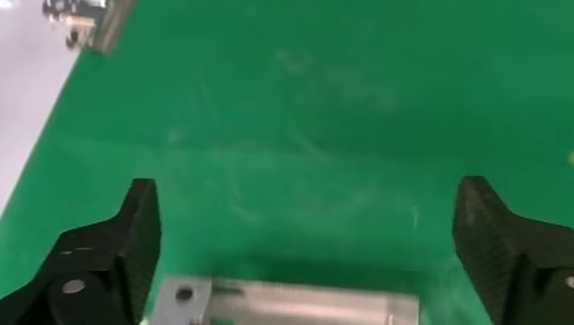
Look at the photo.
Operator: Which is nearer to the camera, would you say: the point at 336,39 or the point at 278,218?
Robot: point at 278,218
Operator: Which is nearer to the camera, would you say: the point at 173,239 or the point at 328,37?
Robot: point at 173,239
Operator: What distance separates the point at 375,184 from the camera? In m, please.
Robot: 0.288
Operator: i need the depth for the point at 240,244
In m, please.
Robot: 0.283
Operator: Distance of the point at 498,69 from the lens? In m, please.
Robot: 0.310
